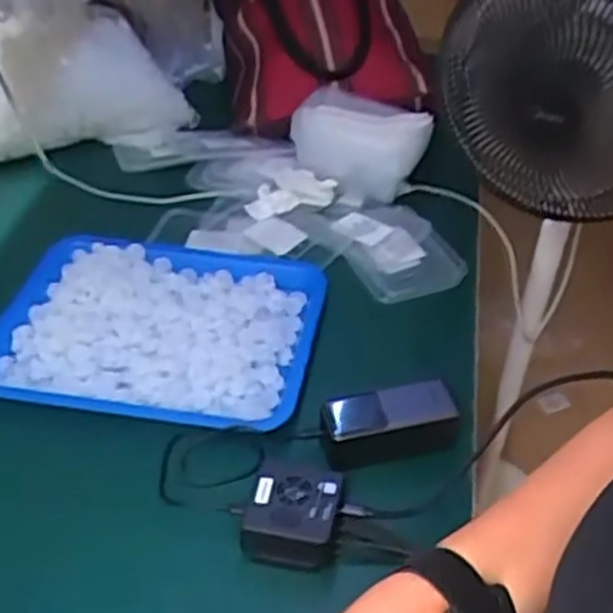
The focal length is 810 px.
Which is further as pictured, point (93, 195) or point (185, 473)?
point (93, 195)

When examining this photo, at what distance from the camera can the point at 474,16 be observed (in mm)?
902

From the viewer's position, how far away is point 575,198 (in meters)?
0.87

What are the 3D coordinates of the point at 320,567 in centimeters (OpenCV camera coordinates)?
(1.2, 22.3, 68.4)

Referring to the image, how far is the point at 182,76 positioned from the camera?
3.745 feet

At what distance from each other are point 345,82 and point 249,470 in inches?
22.14

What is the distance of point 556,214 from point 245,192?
15.22 inches

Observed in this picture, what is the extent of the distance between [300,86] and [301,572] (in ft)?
2.07

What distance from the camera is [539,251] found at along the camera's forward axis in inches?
43.20

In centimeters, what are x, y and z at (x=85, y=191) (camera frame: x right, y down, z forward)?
(-26.2, -13.7, 97.7)

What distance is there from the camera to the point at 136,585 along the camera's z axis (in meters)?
0.71

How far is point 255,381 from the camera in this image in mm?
816

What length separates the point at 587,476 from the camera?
0.39 meters

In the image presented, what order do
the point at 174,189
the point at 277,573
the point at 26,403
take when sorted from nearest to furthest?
the point at 277,573, the point at 26,403, the point at 174,189

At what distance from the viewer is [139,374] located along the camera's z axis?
801 mm

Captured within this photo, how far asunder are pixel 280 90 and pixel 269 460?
20.15 inches

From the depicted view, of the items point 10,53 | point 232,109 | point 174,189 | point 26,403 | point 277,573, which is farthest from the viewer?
point 232,109

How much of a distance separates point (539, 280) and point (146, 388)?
23.28 inches

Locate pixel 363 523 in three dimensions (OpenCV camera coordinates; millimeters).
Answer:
(49, 189, 695)

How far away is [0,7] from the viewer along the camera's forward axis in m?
1.01

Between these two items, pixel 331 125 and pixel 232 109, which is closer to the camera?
pixel 331 125

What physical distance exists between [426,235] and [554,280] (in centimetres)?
23.9

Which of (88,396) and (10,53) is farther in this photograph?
(10,53)
